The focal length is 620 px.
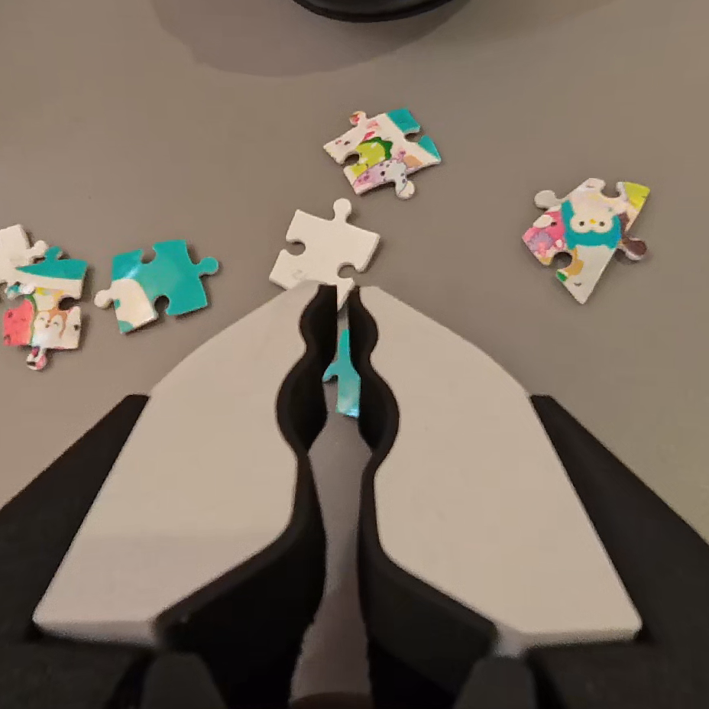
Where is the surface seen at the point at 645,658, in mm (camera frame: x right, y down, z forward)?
(29, 30, 62)

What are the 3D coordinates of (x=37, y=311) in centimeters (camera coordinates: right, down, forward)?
(-9.9, -1.4, 18.9)

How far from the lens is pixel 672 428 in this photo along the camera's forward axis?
5.98 inches

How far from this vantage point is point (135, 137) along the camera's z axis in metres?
0.216

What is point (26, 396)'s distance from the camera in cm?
18.5

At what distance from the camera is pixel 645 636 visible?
0.064 meters

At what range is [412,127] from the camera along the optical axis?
0.636 feet

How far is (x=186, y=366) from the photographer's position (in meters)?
0.100

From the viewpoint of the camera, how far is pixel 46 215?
0.210 metres

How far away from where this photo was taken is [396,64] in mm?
209

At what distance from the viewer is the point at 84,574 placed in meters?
0.068

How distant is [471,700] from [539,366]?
115 millimetres

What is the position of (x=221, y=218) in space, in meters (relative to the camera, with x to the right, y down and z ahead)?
(-0.044, -0.045, 0.198)
